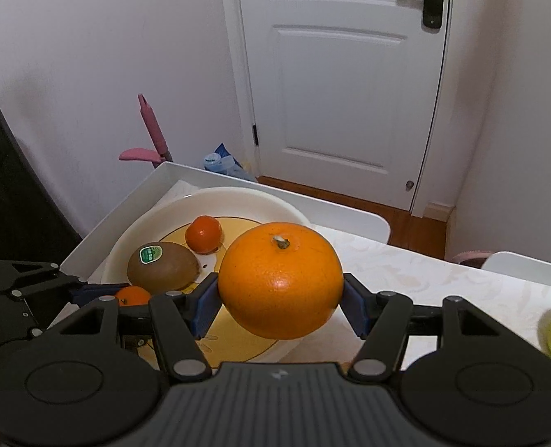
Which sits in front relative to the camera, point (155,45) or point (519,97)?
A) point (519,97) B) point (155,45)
A
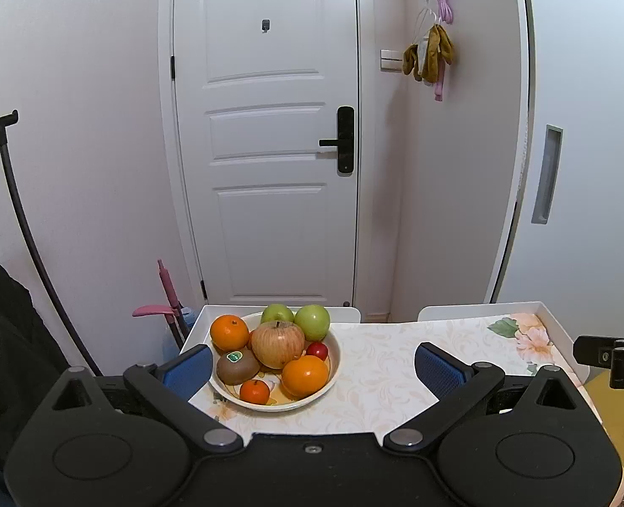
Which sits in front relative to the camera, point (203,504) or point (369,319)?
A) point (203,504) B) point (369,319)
A
